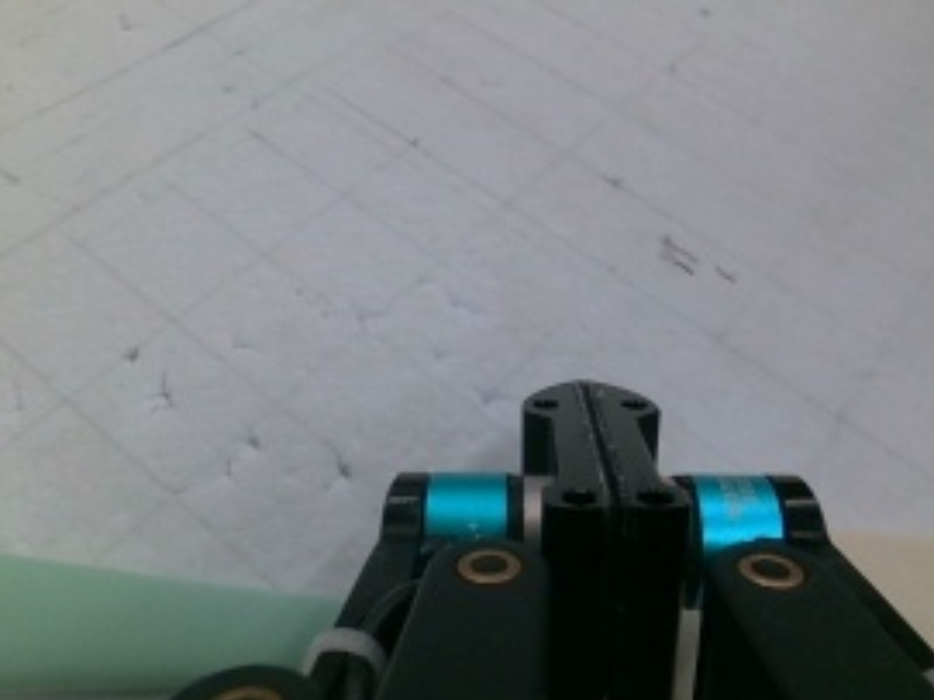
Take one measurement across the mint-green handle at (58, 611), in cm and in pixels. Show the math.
Actual size: about 1.6 cm
Endpoints: (58, 563), (58, 687)
Size in the image = 687 - 563 = 124 px
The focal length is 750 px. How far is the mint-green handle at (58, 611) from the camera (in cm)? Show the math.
Depth = focal length * actual size / size in the image = 750 * 1.6 / 124 = 9.7 cm
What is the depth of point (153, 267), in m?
0.12
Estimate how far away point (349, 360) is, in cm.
12.0
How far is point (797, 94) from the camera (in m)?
0.17
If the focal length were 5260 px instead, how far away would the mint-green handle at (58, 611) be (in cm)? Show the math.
Depth = focal length * actual size / size in the image = 5260 * 1.6 / 124 = 67.9 cm
